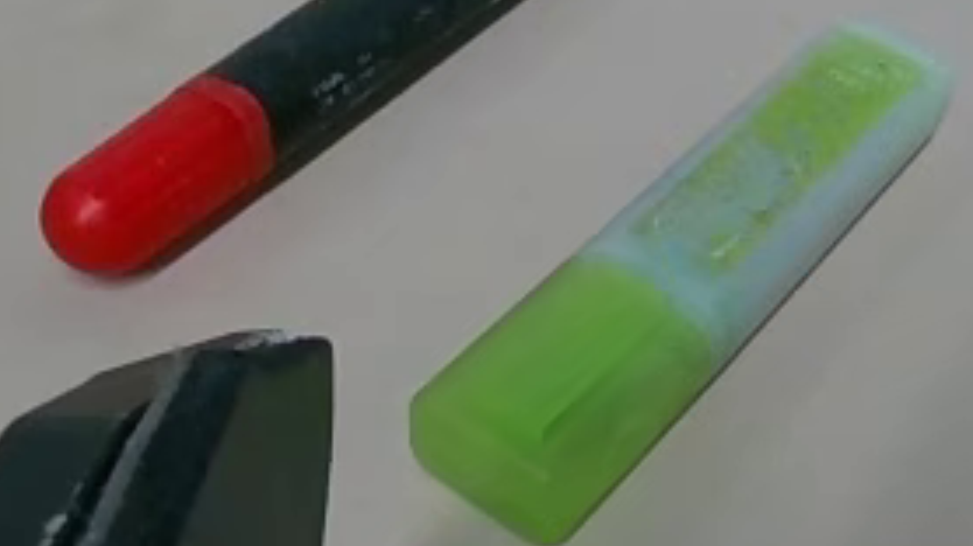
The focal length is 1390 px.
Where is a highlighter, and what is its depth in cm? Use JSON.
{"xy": [533, 425], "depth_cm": 16.3}
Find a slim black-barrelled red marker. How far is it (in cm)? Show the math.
Pixel: (239, 127)
Opposite edges: (294, 12), (363, 113)
Span in pixels = √((363 − 294)² + (113 − 12)²) = 122 px
Real span ≈ 1.8 cm
Distance = focal length × real span / span in pixels = 1390 × 1.8 / 122 = 20.5 cm
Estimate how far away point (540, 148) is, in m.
0.211
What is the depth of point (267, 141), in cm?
19.4
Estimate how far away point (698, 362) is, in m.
0.174
